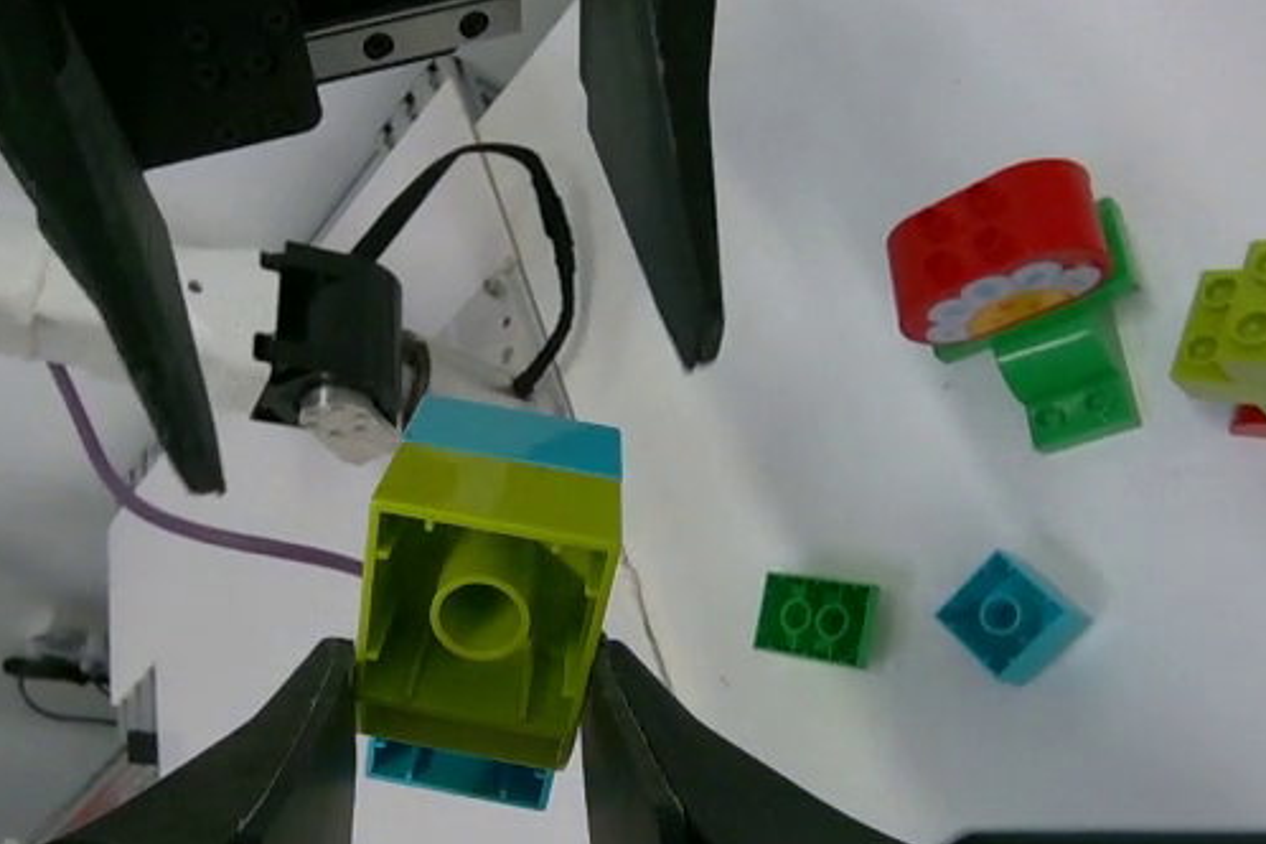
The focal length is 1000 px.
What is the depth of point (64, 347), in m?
0.436
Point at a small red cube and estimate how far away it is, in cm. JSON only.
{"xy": [1007, 250], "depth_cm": 29.5}
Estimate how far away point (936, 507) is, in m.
0.373
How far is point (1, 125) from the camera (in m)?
0.144
